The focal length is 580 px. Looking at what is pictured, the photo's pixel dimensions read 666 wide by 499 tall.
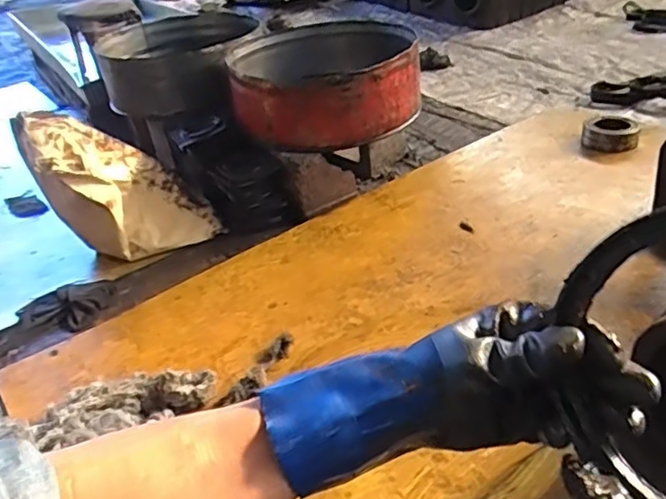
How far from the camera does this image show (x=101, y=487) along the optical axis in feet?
1.118

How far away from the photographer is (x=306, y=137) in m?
1.545

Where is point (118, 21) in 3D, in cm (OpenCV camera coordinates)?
(-74.4, -79.3, 203.3)

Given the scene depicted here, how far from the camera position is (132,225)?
5.004 feet

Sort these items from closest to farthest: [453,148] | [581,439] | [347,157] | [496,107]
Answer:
[581,439] < [347,157] < [453,148] < [496,107]

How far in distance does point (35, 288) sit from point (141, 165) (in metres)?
0.421

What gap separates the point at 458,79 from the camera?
2.480 metres

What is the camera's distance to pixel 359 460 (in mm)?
383

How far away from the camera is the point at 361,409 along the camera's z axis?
37.2cm

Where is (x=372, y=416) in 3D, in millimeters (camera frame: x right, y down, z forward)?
(25, 107, 372)

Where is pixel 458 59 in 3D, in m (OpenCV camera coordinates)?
(0.580, -0.875, 2.656)

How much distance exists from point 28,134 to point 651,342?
50.45 inches

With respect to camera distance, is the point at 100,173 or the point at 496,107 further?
the point at 496,107

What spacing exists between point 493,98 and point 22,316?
1.834 m

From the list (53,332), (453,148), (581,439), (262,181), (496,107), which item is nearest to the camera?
(581,439)

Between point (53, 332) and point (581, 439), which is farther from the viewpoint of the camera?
point (53, 332)

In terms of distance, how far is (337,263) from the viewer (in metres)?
1.472

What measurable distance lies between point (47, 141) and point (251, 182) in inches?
20.37

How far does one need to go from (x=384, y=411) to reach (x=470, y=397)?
0.056m

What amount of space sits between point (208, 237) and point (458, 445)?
4.370 feet

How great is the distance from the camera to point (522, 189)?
171.5 cm

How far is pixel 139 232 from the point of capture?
1.544 metres
